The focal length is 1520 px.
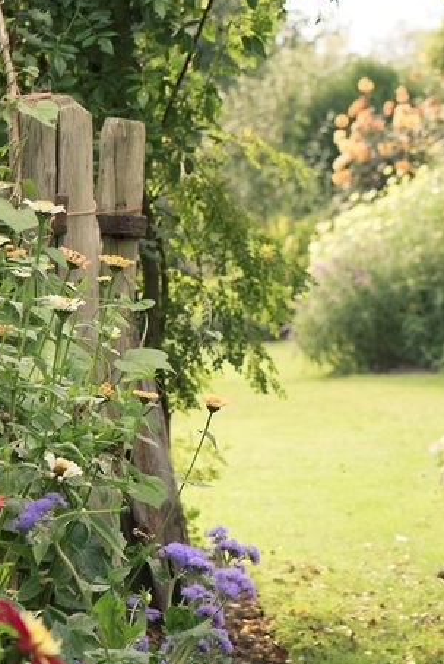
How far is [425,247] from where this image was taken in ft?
40.5

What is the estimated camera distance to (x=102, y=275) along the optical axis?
401 centimetres

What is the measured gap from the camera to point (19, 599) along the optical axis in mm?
2692

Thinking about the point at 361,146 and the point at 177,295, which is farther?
the point at 361,146

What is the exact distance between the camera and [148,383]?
435 cm

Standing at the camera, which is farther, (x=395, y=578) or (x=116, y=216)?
(x=395, y=578)

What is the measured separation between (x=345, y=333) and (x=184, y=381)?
23.6 feet

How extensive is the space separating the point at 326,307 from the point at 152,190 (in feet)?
24.1

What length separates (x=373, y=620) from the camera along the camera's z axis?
16.8ft

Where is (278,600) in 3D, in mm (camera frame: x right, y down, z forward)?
(200, 952, 5402)

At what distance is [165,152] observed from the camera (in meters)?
5.07

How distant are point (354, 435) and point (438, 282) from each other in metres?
3.60

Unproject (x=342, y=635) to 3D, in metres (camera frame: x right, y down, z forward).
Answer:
(0.40, 1.00, 5.00)

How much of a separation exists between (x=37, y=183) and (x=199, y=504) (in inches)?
127

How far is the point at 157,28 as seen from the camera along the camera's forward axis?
489 centimetres

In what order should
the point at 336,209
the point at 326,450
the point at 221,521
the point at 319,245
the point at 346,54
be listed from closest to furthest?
1. the point at 221,521
2. the point at 326,450
3. the point at 319,245
4. the point at 336,209
5. the point at 346,54

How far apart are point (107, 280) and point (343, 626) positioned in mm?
1793

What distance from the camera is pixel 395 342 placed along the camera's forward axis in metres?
12.4

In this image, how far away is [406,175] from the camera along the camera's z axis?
13.6 metres

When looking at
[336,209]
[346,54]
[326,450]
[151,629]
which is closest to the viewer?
[151,629]

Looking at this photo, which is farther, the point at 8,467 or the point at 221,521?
the point at 221,521

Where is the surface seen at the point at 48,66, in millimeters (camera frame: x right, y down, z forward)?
(-537, -827, 4731)

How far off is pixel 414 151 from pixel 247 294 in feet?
31.2
